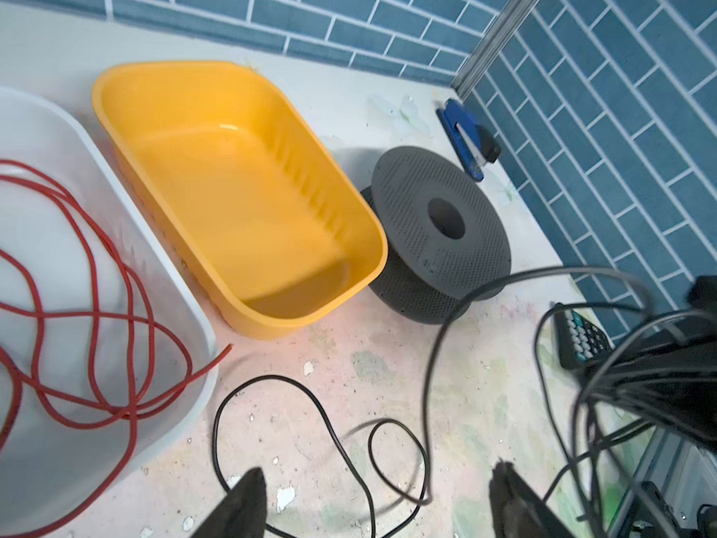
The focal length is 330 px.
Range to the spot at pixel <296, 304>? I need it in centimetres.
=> About 31.9 centimeters
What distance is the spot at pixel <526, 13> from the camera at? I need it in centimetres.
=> About 65.0 centimeters
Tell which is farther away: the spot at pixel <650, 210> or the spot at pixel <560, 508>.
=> The spot at pixel <650, 210>
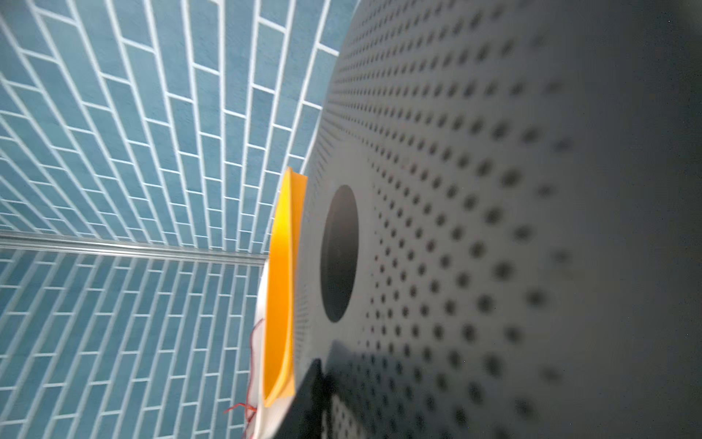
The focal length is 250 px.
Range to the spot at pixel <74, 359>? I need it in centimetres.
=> About 61.6 centimeters
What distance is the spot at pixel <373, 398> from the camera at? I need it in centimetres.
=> About 6.6 centimeters
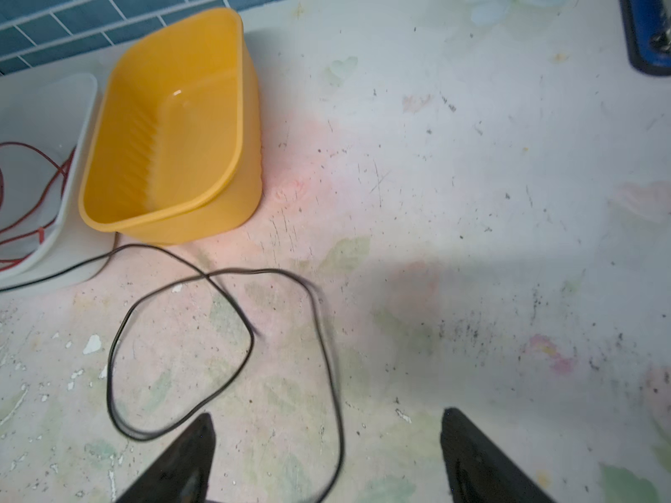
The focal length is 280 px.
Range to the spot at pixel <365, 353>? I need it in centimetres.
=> About 21.3 centimeters
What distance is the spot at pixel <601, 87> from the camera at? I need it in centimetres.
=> About 25.6 centimeters
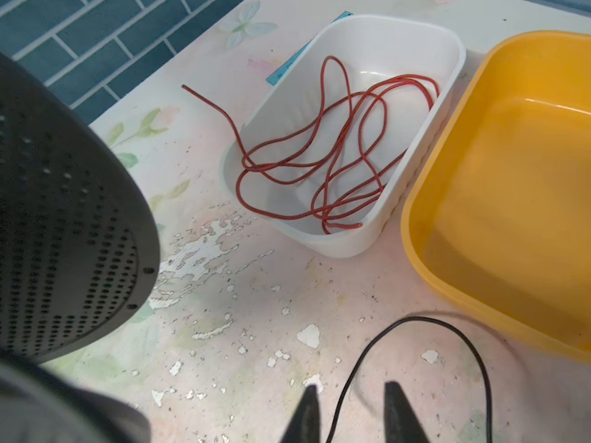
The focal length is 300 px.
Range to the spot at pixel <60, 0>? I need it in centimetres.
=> About 49.2 centimeters
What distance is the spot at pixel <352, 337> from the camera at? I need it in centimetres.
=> About 24.7 centimeters
